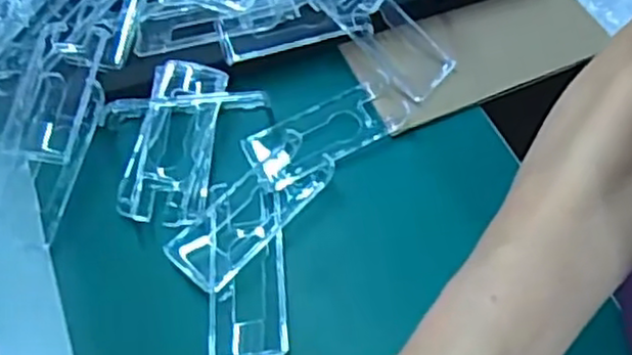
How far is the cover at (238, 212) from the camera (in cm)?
45.5
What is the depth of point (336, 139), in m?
0.481
